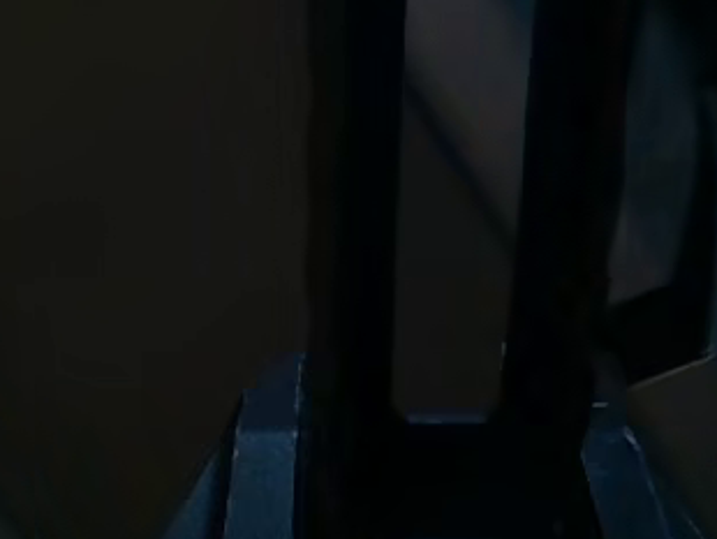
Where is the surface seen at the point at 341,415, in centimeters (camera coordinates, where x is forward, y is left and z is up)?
(7.1, 0.1, -1.1)

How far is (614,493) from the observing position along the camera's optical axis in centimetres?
7.8

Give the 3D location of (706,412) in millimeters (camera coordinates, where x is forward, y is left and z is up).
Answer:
(481, -175, -72)

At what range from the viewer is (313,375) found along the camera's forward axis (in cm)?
7.2

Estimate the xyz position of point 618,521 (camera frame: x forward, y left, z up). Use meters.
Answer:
(0.075, -0.020, -0.020)

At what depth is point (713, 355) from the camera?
47.2cm

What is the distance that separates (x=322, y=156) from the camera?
0.067 meters

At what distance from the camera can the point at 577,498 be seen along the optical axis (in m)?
0.076

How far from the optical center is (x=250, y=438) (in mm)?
78

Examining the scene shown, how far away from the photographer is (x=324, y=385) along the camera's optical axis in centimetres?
7.1

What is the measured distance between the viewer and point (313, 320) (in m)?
0.071

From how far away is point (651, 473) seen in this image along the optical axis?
0.080 m
